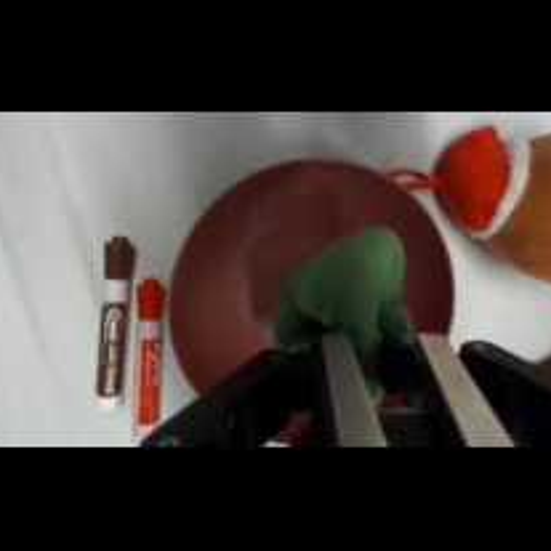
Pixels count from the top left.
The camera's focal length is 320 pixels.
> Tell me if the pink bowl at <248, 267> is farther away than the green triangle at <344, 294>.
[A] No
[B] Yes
B
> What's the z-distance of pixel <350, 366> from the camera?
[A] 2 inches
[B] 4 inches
B
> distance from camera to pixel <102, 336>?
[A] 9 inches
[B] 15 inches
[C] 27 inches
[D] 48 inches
A
